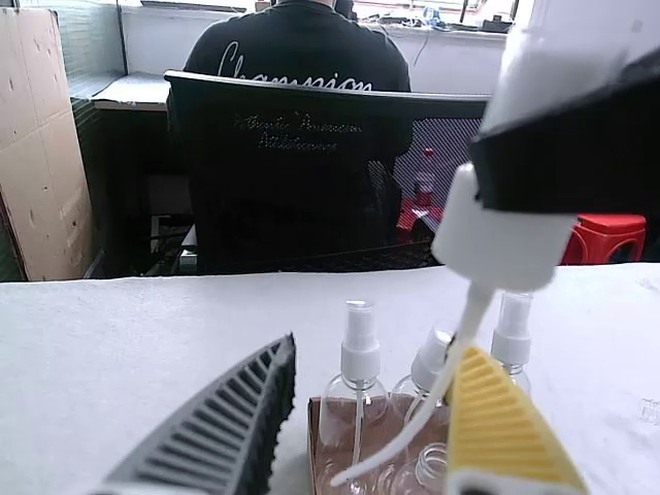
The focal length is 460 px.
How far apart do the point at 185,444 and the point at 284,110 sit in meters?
0.54

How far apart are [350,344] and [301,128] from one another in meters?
0.41

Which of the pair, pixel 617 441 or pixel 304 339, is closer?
pixel 617 441

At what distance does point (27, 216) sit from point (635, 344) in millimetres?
1124

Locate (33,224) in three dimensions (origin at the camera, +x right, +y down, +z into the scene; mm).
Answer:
(-665, -54, 1041)

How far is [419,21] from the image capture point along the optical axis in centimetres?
214.6

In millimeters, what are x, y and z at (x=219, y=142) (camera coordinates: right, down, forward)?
(-147, -138, 609)

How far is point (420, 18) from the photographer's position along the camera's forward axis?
2162 millimetres

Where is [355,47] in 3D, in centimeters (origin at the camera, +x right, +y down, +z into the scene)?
(4.6, -38.6, 89.7)

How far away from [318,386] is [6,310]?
325 millimetres

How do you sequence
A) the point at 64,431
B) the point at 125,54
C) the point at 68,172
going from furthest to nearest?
the point at 125,54 > the point at 68,172 > the point at 64,431

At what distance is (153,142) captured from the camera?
1.79 meters

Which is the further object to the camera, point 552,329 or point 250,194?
point 250,194

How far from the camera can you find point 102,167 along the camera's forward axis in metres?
1.56

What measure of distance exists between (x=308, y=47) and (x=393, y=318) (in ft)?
1.96

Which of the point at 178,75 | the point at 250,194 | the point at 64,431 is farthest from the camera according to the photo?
the point at 250,194

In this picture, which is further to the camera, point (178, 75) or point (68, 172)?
point (68, 172)

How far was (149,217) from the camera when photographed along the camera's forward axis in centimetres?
194.0

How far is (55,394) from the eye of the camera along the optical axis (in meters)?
0.38

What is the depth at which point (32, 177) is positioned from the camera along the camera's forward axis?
104.8 cm

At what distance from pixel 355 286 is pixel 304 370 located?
15.5 centimetres

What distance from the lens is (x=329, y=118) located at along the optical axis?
59.9 centimetres

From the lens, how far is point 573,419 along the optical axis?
0.39 m
